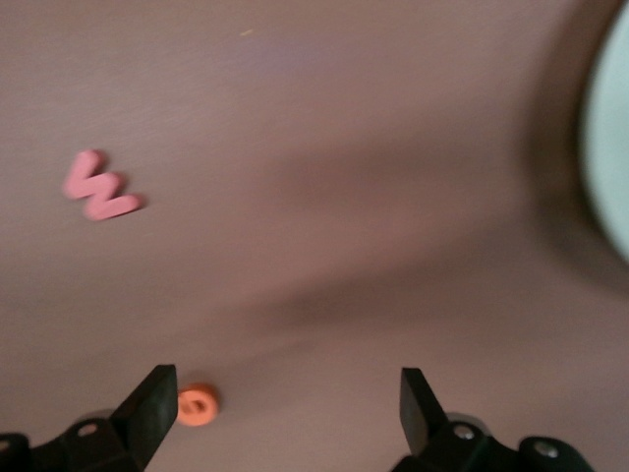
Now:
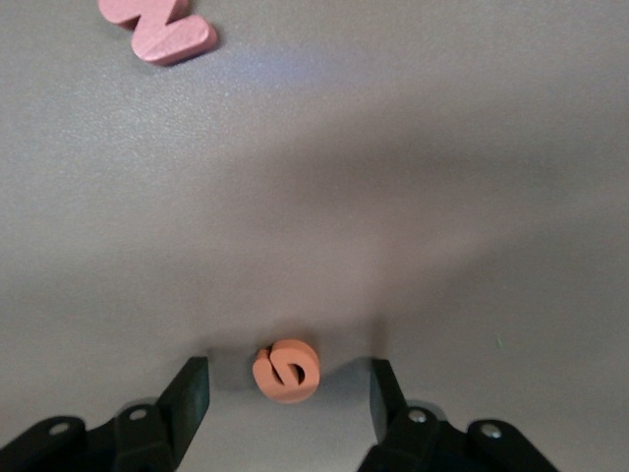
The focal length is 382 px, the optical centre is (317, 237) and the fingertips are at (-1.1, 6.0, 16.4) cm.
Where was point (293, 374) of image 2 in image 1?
[196, 407]
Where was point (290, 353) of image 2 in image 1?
[194, 393]
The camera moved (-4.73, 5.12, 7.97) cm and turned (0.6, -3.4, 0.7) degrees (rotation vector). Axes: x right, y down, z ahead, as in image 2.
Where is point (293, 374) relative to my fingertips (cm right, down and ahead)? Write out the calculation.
Match in image 1: (196, 407)
Lens distortion: small
With the camera's turn undone = (196, 407) rotated by (-0.6, 3.4, -0.7) degrees = (222, 410)
Parallax in x = 222 - 293 = -71 px
Pixels from centre = 222 - 317 = -95 px
Depth = (focal length * move right - pixels from centre * move ahead) / parallax = (382 * (-4.73) - (-95) * 7.97) / (-71) = (-1806.86 - (-757.15)) / (-71) = -1049.71 / (-71) = 14.8 cm
Right of the camera = (x - centre x) * depth / focal length = (293 - 317) * 14.8 / 382 = -0.9 cm
Down from the camera = (y - centre y) * depth / focal length = (374 - 237) * 14.8 / 382 = 5.3 cm
From the fingertips = (right, down, depth) - fingertips = (-0.9, 5.3, 14.8) - (-1.1, 6.0, 16.4) = (0.2, -0.7, -1.6) cm
Between the fingers? yes
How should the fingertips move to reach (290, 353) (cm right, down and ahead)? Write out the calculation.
Match in image 1: (194, 393)
Lens distortion: small
With the camera's turn undone = (194, 393) rotated by (-0.6, 3.4, -0.7) degrees = (220, 396)
Parallax in x = 220 - 290 = -70 px
Pixels from centre = 220 - 317 = -97 px
Depth = (focal length * move right - pixels from centre * move ahead) / parallax = (382 * (-4.73) - (-97) * 7.97) / (-70) = (-1806.86 - (-773.09)) / (-70) = -1033.77 / (-70) = 14.8 cm
Right of the camera = (x - centre x) * depth / focal length = (290 - 317) * 14.8 / 382 = -1.0 cm
Down from the camera = (y - centre y) * depth / focal length = (353 - 237) * 14.8 / 382 = 4.5 cm
From the fingertips = (right, down, depth) - fingertips = (-1.0, 4.5, 14.8) - (-1.1, 6.0, 16.4) = (0.1, -1.5, -1.6) cm
Between the fingers? maybe
